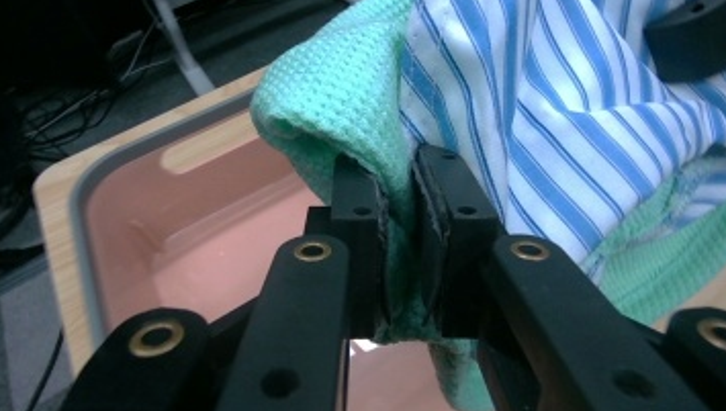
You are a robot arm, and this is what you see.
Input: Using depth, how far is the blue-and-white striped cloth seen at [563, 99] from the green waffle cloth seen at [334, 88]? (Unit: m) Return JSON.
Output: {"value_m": 0.060}
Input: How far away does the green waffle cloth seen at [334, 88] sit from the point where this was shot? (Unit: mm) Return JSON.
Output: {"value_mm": 91}
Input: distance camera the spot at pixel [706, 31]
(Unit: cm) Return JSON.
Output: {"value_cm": 11.5}
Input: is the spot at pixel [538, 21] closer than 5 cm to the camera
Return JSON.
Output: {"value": false}
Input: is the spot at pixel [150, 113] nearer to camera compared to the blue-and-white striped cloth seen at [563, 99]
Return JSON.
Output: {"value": false}
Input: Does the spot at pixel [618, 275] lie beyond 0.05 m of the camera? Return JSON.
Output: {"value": true}
